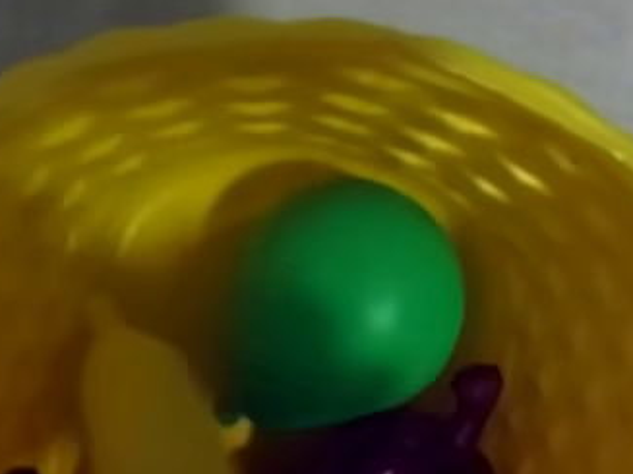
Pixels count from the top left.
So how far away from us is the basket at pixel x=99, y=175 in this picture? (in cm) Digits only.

20.7

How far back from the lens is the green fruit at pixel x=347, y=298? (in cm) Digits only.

20.4

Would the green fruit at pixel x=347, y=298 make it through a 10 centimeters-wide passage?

Yep.

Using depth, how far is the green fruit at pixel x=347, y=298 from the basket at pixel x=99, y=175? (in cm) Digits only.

7.7

